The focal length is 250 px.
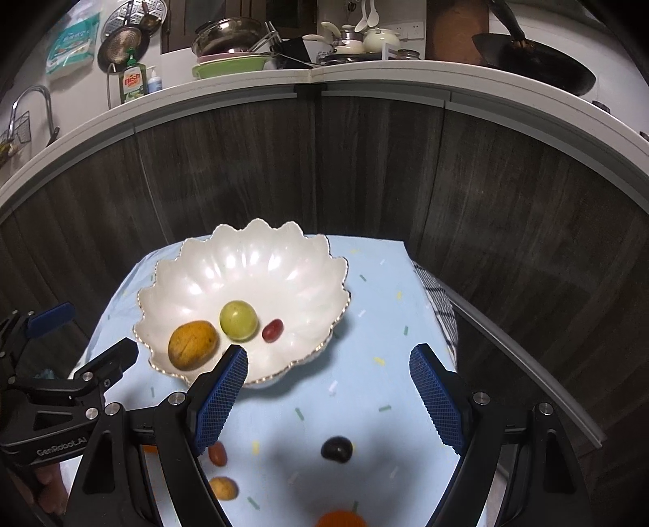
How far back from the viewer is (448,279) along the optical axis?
0.423 m

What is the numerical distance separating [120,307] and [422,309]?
0.494m

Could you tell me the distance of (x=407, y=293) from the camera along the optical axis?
35.3 cm

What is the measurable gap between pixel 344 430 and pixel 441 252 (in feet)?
1.109

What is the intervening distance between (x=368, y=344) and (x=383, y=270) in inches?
5.52

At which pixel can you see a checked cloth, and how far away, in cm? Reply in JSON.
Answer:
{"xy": [440, 304], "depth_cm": 34.3}

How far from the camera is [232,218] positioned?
0.602 meters

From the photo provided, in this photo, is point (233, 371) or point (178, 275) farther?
point (178, 275)

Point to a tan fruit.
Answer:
[223,487]

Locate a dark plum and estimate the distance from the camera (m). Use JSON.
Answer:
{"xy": [337, 448], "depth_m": 0.187}

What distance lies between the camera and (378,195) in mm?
497

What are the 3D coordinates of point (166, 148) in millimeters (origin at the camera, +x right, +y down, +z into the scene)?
(-346, -283, 400)

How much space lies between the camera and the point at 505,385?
14.39 inches

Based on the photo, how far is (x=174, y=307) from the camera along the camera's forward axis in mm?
311

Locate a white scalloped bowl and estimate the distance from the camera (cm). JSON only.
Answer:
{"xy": [260, 259], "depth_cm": 38.9}

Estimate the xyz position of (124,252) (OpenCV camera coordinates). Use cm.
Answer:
(-49.7, -6.6, 46.0)

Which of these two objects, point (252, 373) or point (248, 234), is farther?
point (248, 234)

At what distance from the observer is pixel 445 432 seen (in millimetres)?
70

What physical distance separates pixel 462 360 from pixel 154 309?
56.2 cm

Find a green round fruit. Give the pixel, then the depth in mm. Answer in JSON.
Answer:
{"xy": [238, 320], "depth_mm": 277}

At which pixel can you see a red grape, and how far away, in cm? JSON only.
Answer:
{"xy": [272, 330], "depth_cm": 29.3}

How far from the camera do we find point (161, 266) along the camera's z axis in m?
0.311

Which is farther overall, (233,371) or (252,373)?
(252,373)
